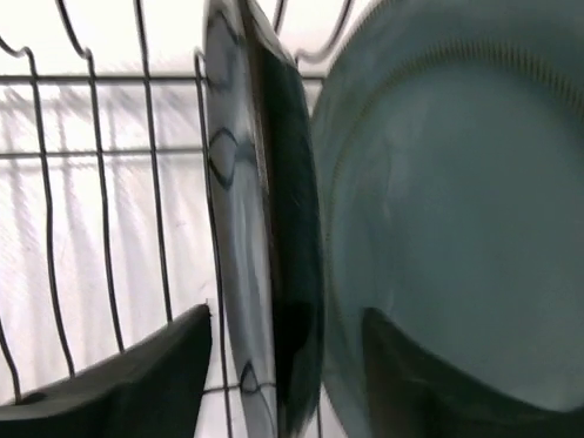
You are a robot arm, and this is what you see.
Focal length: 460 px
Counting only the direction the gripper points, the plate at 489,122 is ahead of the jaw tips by 46 mm.
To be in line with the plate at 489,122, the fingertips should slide 65 mm to the right.
